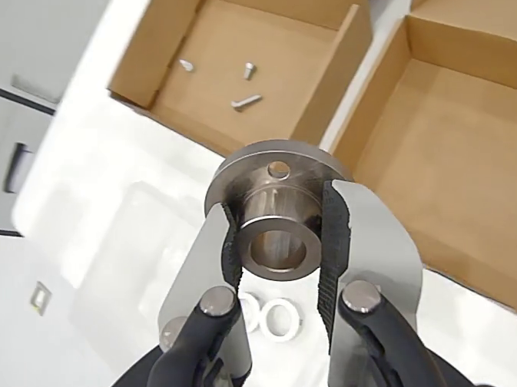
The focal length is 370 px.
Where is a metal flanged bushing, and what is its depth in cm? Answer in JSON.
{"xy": [271, 183], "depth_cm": 12.7}
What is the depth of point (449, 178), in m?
0.38
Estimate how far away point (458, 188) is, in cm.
37.8
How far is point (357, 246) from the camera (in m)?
0.10
